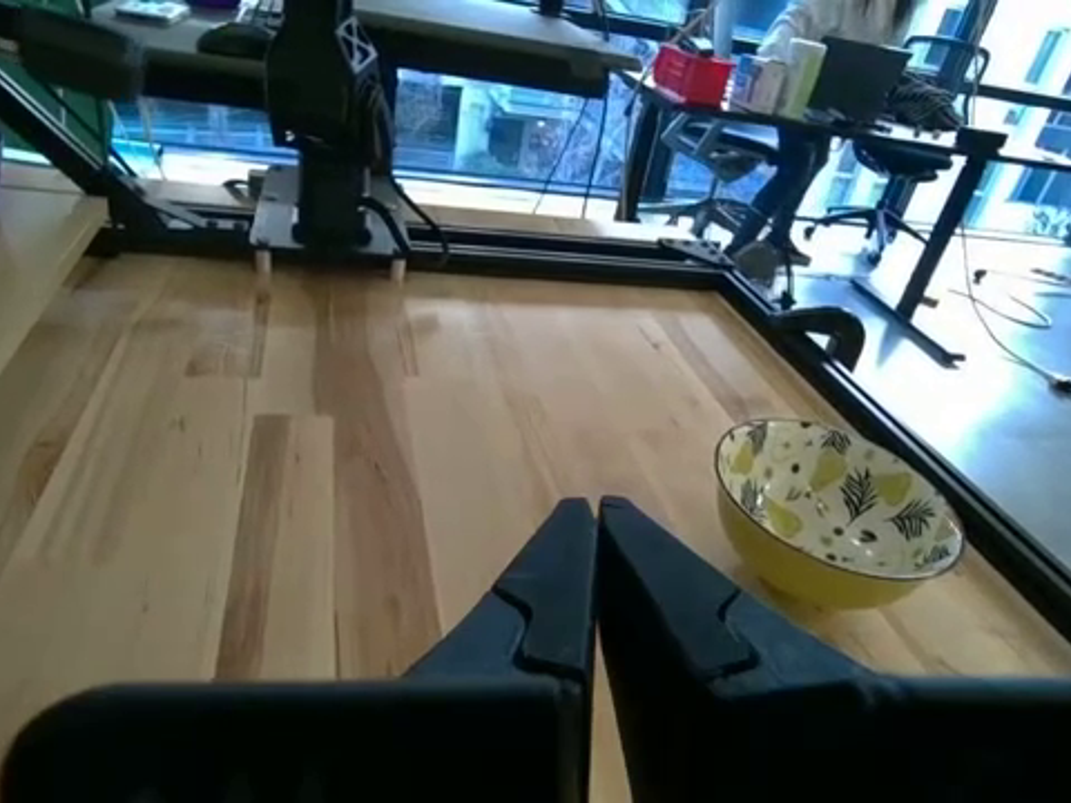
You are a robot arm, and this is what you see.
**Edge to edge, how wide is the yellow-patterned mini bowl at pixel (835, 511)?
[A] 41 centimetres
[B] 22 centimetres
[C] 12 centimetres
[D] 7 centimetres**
C

